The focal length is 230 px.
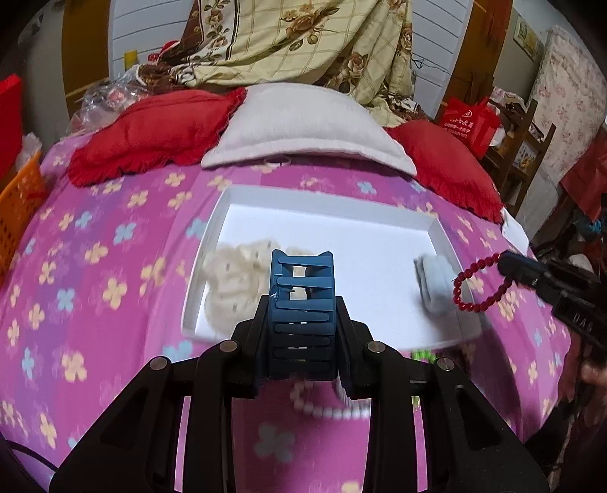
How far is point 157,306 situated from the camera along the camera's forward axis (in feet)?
0.687

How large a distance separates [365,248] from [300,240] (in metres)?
0.089

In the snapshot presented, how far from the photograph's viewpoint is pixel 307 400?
18.2cm

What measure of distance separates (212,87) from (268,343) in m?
0.806

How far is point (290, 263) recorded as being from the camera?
0.362 ft

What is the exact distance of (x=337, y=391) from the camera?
0.189 meters

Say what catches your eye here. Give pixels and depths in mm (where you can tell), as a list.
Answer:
- white pearl bracelet (330,411)
- white tray (326,197): 323 mm

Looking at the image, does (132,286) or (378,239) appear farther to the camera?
(378,239)

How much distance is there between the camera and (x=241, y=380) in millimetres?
66

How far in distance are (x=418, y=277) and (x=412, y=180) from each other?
0.266m

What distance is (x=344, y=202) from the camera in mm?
329

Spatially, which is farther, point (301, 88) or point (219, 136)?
point (301, 88)

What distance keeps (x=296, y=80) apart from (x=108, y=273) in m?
0.767

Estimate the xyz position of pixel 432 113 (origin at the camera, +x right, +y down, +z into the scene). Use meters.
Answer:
(0.787, -0.803, 1.060)

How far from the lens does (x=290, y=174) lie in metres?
0.399

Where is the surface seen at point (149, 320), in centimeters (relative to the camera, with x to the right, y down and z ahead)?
(-15.7, 7.5, 19.8)

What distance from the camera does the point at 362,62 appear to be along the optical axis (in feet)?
2.258

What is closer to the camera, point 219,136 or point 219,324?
point 219,324
